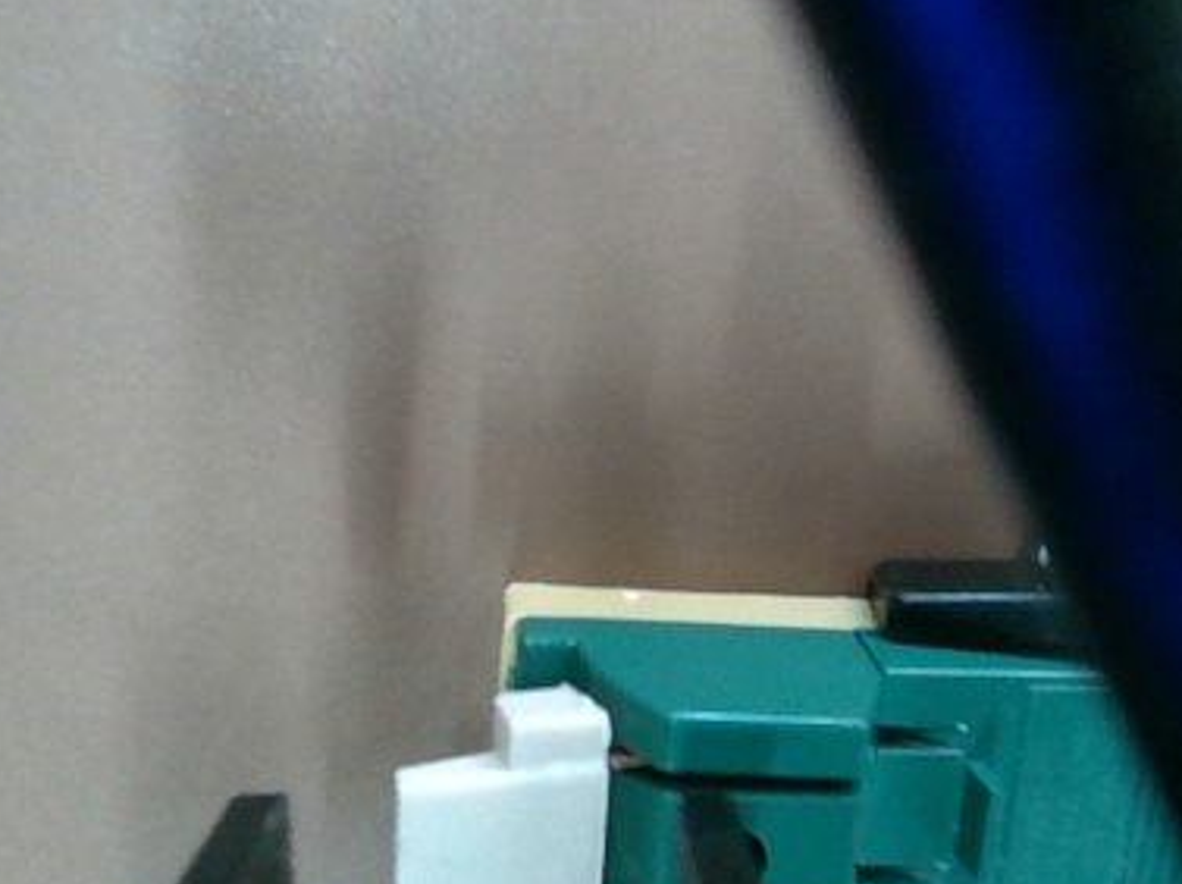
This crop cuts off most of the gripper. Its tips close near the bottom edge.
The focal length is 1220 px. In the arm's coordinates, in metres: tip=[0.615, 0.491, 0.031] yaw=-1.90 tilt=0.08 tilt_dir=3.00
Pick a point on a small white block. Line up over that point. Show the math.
Small white block: pixel (500, 857)
Going straight down, the gripper lands at: (479, 866)
Error right in the picture ≈ 0.003 m
Error up in the picture ≈ 0.006 m
Picture right, in the arm's axes = (cos(yaw), sin(yaw)) = (cos(-1.90), sin(-1.90)) = (-0.323, -0.946)
Picture up, in the arm's axes = (-sin(yaw), cos(yaw)) = (0.946, -0.323)
Move = error right · picture right + error up · picture up = 0.003 · (-0.323, -0.946) + 0.006 · (0.946, -0.323) = (0.005, -0.005) m
New position = tip + move = (0.615, 0.491) + (0.005, -0.005) = (0.620, 0.486) m
Length of the move = √(0.005² + (-0.005)²) = 0.007 m
Lined up already (within 0.02 m)? 0.007 < 0.02, so yes
